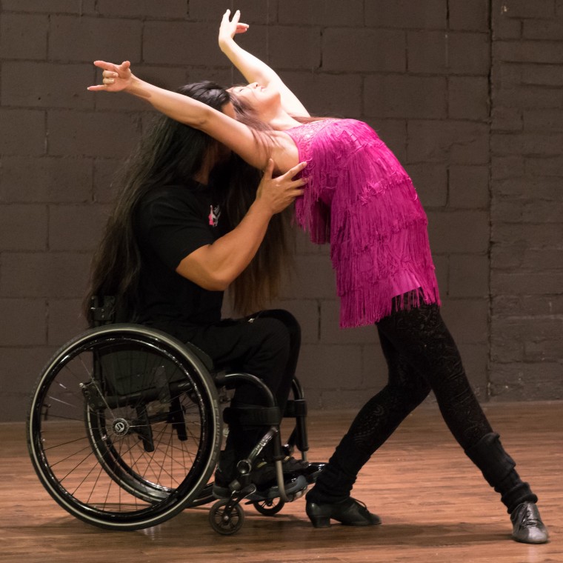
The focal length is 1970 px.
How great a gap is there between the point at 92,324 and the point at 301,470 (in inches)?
24.3

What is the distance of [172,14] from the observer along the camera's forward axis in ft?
27.0

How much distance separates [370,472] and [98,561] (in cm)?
207

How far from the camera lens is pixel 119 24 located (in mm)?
8141

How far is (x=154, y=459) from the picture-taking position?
648cm

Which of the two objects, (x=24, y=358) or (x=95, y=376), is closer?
(x=95, y=376)

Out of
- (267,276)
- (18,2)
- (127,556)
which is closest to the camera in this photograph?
(127,556)

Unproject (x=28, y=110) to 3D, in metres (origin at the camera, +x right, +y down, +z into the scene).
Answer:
(-1.03, -0.70, 8.03)

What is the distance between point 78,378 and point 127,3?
1.57 m

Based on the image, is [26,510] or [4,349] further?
[4,349]

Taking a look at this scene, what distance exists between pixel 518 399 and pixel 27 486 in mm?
3770

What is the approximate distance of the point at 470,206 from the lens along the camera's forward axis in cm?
880

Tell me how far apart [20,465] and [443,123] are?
10.5 ft

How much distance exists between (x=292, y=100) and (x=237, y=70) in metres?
3.23

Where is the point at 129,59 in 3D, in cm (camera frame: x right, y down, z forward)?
(-64, -93, 823)

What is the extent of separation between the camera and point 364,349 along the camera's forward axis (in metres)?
8.61

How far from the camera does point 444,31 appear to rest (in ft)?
28.5

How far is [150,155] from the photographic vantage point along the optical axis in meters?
4.65

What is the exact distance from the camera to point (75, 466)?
20.1 ft

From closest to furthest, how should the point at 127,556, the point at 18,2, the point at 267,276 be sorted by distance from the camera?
the point at 127,556
the point at 267,276
the point at 18,2

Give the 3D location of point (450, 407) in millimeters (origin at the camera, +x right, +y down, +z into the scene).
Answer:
(381, 283, 4422)

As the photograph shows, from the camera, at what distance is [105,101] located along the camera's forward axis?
8.16 metres

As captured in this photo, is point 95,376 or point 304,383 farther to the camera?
point 304,383
